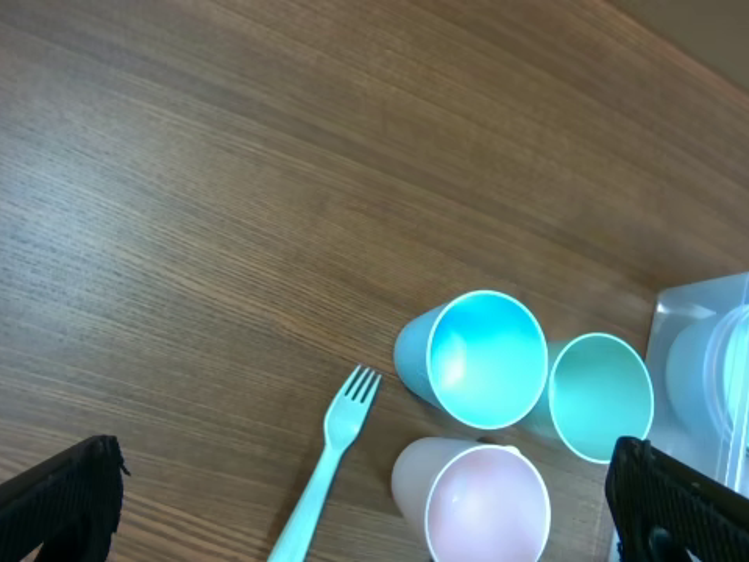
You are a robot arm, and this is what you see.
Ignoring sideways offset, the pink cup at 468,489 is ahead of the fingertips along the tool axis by five inches.
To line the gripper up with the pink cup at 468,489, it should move two inches to the right and six inches down.
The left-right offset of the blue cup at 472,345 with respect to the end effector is three inches to the right.
